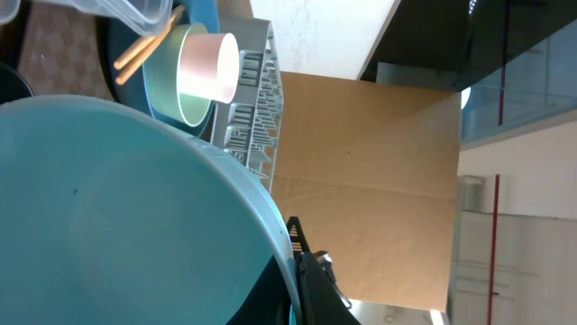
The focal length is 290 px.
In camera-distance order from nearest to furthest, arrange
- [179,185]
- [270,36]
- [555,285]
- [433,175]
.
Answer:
[179,185], [270,36], [433,175], [555,285]

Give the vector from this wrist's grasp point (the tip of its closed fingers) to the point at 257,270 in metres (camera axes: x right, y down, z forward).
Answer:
(-0.013, 0.012, 0.031)

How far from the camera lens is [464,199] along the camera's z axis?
105.98 inches

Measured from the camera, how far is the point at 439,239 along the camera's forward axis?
1047 mm

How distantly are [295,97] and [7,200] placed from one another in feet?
3.429

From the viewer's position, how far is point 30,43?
19.0 centimetres

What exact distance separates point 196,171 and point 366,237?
1032 millimetres

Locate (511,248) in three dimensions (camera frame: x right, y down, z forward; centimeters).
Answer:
(197.5, 76.3, 258.7)

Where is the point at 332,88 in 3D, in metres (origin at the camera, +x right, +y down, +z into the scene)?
(0.157, -0.284, 1.106)

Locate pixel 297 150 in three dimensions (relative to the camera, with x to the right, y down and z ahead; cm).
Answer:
(2.4, -4.8, 109.8)

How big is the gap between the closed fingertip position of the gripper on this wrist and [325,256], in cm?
48.5

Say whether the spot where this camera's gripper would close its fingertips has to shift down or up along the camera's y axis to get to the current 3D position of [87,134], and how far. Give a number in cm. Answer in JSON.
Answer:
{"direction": "up", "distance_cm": 4.4}

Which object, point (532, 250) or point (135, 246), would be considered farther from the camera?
point (532, 250)

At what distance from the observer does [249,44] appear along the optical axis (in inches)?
20.04

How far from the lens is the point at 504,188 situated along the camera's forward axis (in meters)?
2.506

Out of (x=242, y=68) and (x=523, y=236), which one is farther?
(x=523, y=236)

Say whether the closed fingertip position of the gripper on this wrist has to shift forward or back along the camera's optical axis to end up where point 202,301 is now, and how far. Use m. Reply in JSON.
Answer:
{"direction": "forward", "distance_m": 0.042}

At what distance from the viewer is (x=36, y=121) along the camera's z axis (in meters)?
0.091

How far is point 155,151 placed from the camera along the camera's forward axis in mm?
115

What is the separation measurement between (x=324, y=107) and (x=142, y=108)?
2.932 feet

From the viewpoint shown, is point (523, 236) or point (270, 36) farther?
point (523, 236)

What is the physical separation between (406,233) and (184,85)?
97.2 cm

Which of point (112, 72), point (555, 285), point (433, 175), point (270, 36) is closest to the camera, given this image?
point (112, 72)

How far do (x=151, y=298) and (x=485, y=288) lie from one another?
3.313 meters

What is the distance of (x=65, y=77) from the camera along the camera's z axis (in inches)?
8.70

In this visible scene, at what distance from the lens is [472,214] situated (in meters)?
2.697

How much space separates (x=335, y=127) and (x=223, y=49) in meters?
0.813
